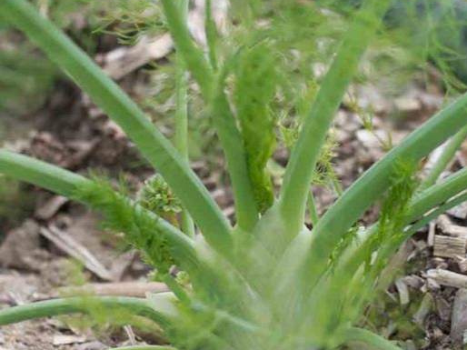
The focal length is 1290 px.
* **range the green foliage at 256,117 to the green stalk at 210,95 (cm):** 3.6
* **depth at pixel 396,38 (cm):** 76.0
* **distance from camera to the green stalk at 210,95 (cm):** 74.4
* **pixel 233,126–pixel 352,198 distance (cm):** 8.4
* **camera depth of the green foliage at 256,117 (cm):** 76.7
* **pixel 192,258 camera distance (cm):** 80.5
